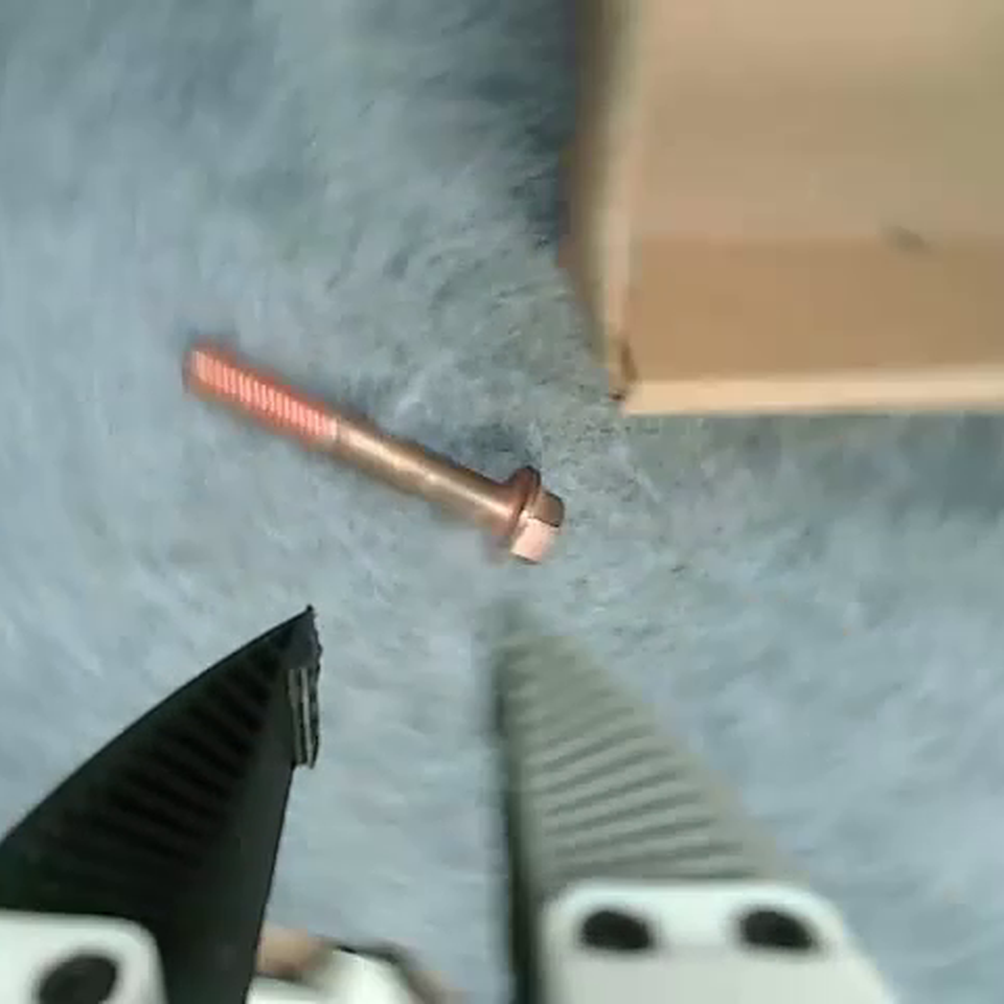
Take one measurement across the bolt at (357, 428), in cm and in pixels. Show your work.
Real size: about 8.0 cm
Endpoints: (194, 345), (559, 532)
Size in the image = sqrt((559 - 194)^2 + (532 - 345)^2) = 410 px
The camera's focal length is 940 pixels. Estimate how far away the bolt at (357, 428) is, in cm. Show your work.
Depth = focal length * real size / size in the image = 940 * 8.0 / 410 = 18.3 cm
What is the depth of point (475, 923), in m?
0.259
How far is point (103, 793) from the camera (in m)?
0.096
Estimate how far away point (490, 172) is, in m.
0.155
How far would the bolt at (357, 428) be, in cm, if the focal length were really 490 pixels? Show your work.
Depth = focal length * real size / size in the image = 490 * 8.0 / 410 = 9.6 cm
